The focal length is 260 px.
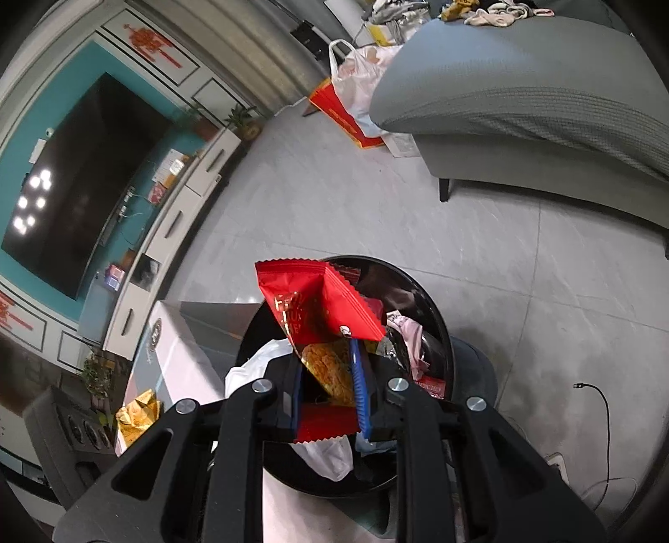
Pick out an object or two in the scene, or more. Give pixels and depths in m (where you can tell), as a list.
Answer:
- yellow packet (138, 414): 0.311 m
- white bag (251, 372): 0.138 m
- red snack wrapper (312, 301): 0.113 m
- grey sofa (523, 92)
- cable (603, 397)

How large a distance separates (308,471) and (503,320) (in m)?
0.515

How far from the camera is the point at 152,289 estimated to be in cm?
163.0

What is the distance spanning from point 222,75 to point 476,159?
2542 mm

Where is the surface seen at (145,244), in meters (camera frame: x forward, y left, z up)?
(1.542, 1.382, 0.207)

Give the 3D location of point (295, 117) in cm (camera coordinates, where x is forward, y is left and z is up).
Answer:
(184.0, 29.6, 127.6)

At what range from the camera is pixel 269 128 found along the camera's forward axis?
81.74 inches

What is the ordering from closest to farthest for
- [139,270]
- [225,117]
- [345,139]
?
1. [345,139]
2. [139,270]
3. [225,117]

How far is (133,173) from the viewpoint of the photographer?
4.995ft

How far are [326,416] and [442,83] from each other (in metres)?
0.513

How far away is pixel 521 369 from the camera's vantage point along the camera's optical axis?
16.26 inches

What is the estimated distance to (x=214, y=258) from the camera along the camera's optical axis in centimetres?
145.4

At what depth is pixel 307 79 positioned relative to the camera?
1745 mm

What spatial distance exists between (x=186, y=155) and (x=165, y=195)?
42.9 centimetres

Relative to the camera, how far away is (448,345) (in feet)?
0.517

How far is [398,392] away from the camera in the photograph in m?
0.073

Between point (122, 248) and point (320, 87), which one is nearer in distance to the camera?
point (320, 87)

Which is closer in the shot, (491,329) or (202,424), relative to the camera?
(202,424)
